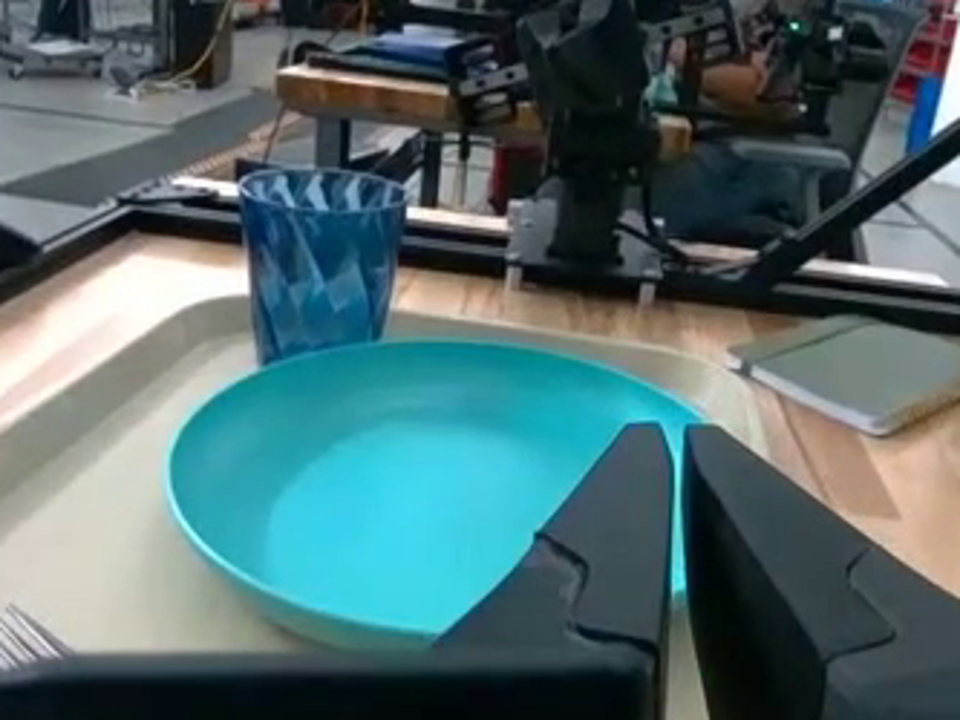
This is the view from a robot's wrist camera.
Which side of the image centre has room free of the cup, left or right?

Right.

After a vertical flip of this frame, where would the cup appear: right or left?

Left.

